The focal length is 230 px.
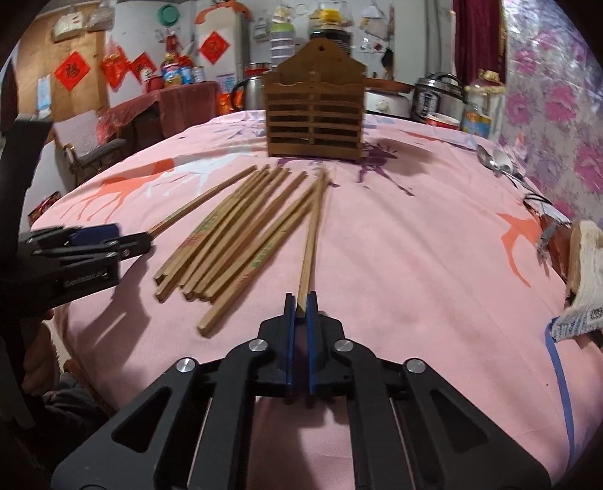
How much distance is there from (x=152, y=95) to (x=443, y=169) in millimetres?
1848

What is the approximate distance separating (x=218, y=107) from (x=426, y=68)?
2070 millimetres

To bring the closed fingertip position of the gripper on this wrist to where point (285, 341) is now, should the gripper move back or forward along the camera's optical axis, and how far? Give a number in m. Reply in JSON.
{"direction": "back", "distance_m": 0.048}

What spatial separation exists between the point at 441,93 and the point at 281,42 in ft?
5.824

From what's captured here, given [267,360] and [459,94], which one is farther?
[459,94]

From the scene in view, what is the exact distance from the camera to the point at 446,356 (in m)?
0.095

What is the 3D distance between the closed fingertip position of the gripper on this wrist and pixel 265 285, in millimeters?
28

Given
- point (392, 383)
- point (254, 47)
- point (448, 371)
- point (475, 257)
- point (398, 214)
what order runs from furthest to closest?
point (254, 47)
point (398, 214)
point (475, 257)
point (448, 371)
point (392, 383)

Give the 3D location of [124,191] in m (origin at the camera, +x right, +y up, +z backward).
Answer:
(-0.272, 0.076, -0.273)

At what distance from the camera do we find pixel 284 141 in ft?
1.055

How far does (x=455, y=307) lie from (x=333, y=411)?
9.7 cm

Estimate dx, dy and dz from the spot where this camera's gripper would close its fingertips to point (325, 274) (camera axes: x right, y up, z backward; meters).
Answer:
(0.014, 0.015, -0.018)

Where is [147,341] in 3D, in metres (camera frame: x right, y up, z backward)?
(-0.089, -0.058, -0.102)

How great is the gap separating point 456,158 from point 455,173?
119 mm

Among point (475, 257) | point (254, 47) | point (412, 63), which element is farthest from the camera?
point (254, 47)

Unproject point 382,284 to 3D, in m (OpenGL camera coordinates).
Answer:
(0.051, -0.028, -0.138)

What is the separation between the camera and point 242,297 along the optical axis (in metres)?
0.133

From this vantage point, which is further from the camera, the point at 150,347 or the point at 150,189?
the point at 150,189

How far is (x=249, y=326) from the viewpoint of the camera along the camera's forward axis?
117 mm

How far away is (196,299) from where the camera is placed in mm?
130

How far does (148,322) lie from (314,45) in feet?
1.314

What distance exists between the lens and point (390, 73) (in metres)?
1.740

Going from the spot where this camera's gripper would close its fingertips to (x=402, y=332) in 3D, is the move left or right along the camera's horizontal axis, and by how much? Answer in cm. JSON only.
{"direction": "right", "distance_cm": 5.4}

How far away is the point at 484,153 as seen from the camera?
38.1 cm

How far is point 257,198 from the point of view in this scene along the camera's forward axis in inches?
9.02

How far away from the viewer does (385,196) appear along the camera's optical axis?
226 mm

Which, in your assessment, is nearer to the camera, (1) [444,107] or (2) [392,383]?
(2) [392,383]
